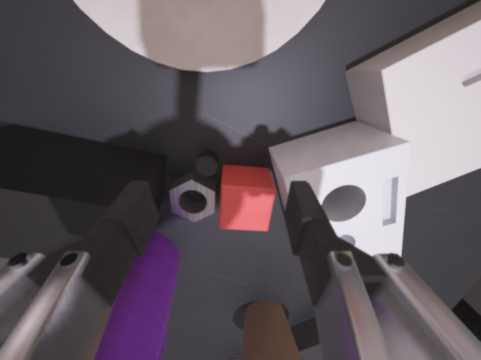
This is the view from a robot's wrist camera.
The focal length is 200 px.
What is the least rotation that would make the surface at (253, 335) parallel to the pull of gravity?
8 deg.
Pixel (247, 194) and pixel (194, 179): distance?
0.049 m.
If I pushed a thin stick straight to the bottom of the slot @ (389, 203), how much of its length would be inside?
0.006 m.
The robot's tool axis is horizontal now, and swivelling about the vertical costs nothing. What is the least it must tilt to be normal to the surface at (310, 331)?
0 deg.
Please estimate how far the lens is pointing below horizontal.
63 deg.
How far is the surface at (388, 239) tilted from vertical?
90 deg.
